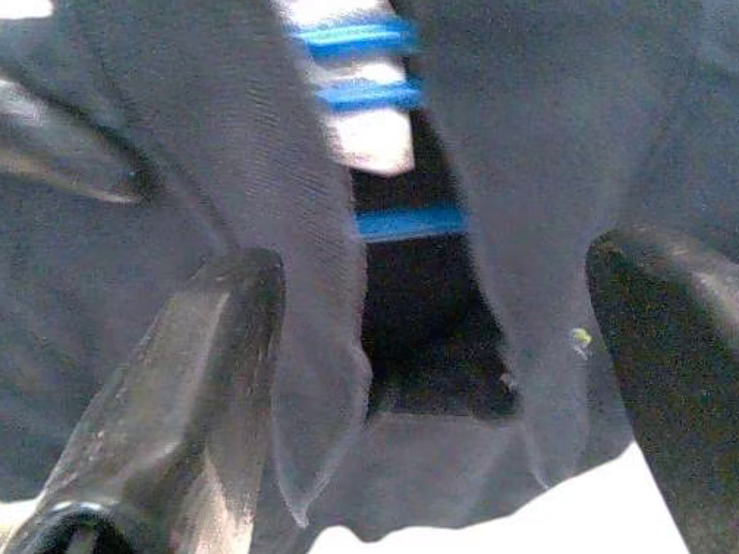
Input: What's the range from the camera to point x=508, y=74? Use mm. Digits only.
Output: 125
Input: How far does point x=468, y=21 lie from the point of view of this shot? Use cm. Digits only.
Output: 12.0
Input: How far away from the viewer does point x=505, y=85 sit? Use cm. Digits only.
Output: 12.6
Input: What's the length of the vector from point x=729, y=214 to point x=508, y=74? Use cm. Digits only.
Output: 8.1
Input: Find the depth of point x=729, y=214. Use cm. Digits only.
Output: 16.2
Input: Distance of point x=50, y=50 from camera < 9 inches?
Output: Yes
